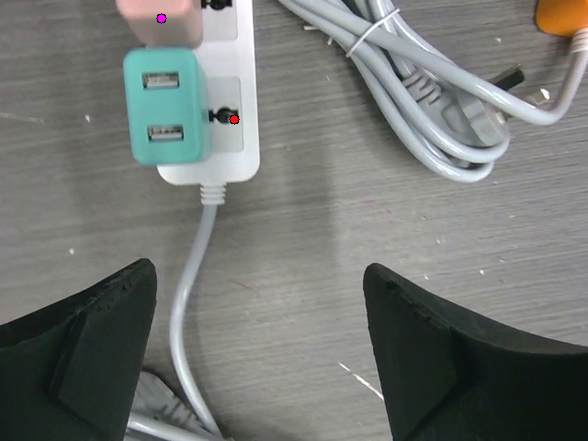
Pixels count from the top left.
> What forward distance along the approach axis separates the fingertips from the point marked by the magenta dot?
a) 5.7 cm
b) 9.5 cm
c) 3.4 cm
a
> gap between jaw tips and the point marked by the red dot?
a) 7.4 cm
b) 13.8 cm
a
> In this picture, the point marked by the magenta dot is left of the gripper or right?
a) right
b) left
b
